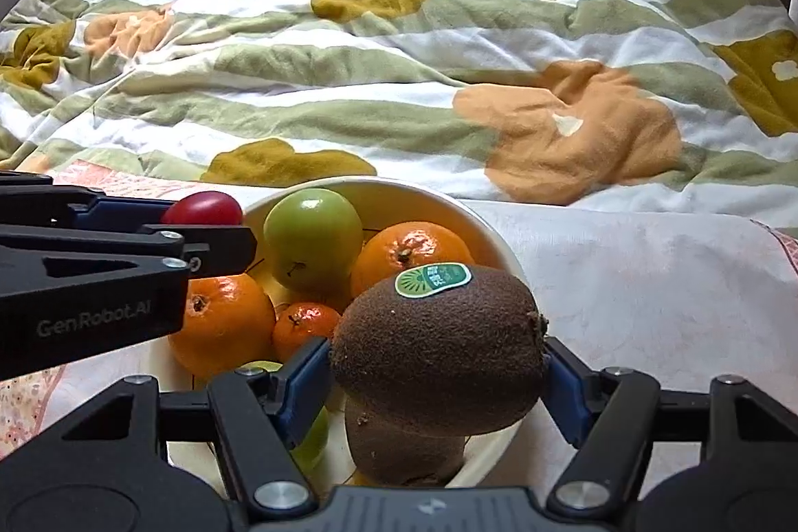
The brown kiwi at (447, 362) is where the green apple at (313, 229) has to end up. Which way does it move, left or right?
1) right 2) left
-> 1
Considering only the vertical axis of the image, is the brown kiwi down or up from the green apple?
1) up 2) down
-> 2
With the red tomato at (210, 207) as the goal, is the required motion of the green sticker to the left or to the right in the image?
1) left 2) right
-> 1
With the brown kiwi as the destination, does the red tomato at (210, 207) travel closer to the camera or farther from the camera?
1) closer 2) farther
-> 1
Which vertical direction in the image is the red tomato at (210, 207) from the brown kiwi? Choose up or down.
1) down 2) up
-> 2
quick depth q: does the green apple need to go farther from the cam or closer to the cam to get to the brown kiwi?
1) farther 2) closer
-> 2
